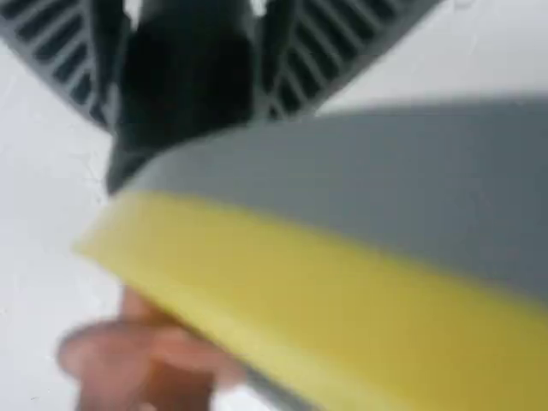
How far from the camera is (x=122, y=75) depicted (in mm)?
62

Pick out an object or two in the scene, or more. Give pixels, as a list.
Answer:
- black sleeve [185,93]
